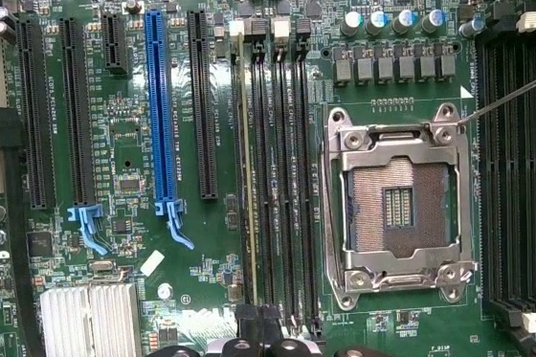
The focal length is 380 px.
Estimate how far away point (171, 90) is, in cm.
19.0
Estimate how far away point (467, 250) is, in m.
0.194
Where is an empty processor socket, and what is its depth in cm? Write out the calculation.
Pixel: (400, 204)
Edge pixels: (392, 125), (402, 289)
Apparent size = sqrt((402 - 392)**2 + (289 - 125)**2) = 164 px
Real size ~ 8.4 cm
Distance = focal length * real size / apparent size = 380 * 8.4 / 164 = 19.5 cm
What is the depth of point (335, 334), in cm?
19.8
